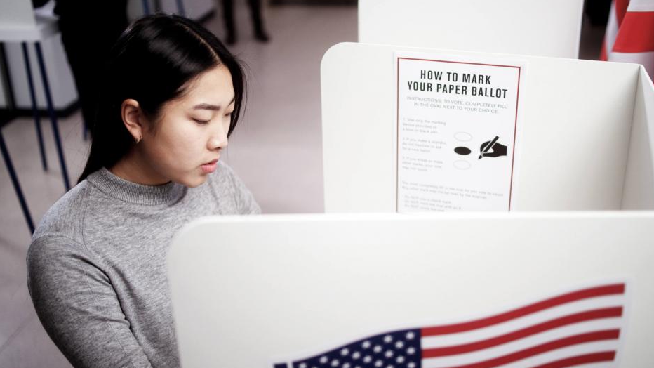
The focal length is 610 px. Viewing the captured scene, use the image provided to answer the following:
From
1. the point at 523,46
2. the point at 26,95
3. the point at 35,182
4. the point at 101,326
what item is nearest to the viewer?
the point at 101,326

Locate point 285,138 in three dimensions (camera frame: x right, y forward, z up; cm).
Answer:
(-23, 338, 25)

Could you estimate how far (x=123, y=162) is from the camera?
110 cm

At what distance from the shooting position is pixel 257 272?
66 centimetres

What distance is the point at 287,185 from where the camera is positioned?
9.65 feet

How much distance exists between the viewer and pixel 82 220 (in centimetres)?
101

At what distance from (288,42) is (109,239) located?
12.9 ft

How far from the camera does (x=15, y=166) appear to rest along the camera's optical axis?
3.14 meters

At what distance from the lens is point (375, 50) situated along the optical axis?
1.08 meters

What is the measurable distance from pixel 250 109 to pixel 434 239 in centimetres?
319

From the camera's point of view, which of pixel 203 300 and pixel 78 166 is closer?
pixel 203 300

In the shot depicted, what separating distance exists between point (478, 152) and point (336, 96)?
10.9 inches

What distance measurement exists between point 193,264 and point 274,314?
107mm

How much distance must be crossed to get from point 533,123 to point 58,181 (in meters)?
2.58

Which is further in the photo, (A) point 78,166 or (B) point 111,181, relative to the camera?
(A) point 78,166

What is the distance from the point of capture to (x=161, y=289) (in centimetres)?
109

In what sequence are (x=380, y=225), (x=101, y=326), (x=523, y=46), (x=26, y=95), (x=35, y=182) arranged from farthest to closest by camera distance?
(x=26, y=95), (x=35, y=182), (x=523, y=46), (x=101, y=326), (x=380, y=225)

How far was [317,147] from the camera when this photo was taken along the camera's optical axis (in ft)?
10.7

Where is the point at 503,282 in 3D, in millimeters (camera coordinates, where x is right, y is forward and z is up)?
(194, 671, -108)

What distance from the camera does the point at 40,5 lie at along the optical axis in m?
2.57

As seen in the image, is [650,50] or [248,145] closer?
[650,50]

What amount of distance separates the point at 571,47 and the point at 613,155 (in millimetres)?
414

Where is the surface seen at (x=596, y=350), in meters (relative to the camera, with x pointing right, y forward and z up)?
(0.32, 0.72, -0.19)
